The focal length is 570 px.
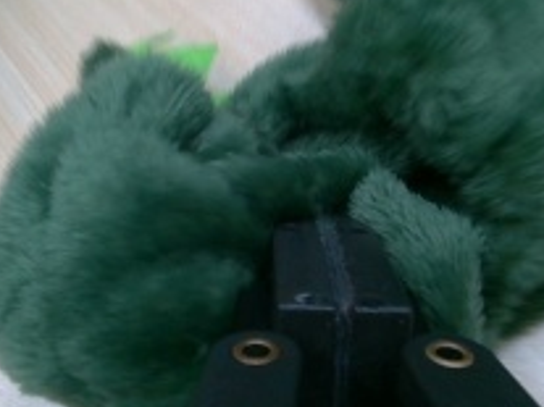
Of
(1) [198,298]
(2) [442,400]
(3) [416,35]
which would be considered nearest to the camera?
(2) [442,400]

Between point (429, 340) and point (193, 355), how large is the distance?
0.115 feet

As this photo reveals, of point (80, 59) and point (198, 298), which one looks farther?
point (80, 59)

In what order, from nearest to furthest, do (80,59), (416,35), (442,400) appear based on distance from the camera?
(442,400), (416,35), (80,59)

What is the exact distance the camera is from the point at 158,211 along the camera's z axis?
86 millimetres

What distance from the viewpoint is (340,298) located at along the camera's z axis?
0.249 feet

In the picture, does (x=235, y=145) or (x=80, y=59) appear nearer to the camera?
(x=235, y=145)

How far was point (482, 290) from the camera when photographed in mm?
91

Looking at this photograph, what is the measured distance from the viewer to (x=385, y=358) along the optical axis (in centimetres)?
7.5

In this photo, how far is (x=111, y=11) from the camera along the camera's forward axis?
0.553 ft

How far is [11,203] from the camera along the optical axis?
0.092 m

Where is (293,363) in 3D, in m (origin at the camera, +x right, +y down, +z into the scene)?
(0.002, 0.019, 0.066)

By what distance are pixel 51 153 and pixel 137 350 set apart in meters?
0.035

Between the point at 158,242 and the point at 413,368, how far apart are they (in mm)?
41

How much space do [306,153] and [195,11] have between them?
0.085 m

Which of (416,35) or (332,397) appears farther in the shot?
(416,35)

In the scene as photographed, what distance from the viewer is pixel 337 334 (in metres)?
0.075

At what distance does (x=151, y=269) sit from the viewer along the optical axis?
0.086 metres

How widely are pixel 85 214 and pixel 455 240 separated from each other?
5.5 centimetres

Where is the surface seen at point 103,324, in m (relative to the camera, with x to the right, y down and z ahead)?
(-0.025, 0.018, 0.083)

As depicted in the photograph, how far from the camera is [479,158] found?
0.097 metres

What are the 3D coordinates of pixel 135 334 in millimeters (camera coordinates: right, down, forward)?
(-20, 19, 83)

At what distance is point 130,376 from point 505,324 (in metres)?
0.066
